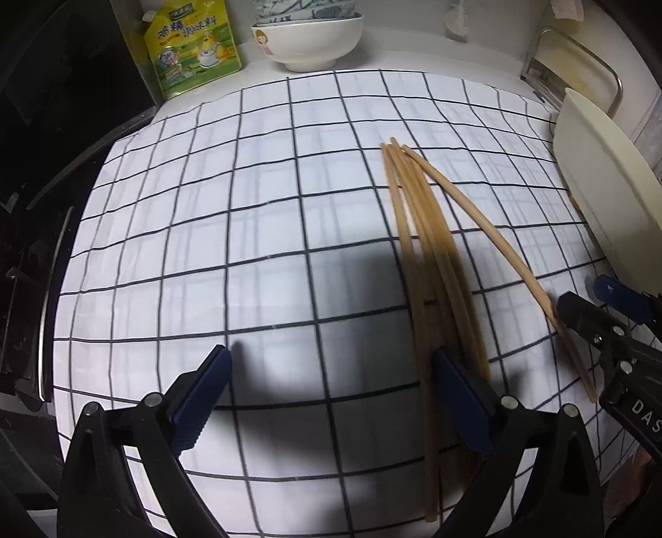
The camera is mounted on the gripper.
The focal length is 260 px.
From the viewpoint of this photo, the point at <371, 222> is 0.143 metres away.
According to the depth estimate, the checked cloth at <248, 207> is 0.151 metres from the camera.
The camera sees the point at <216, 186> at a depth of 0.160 metres.
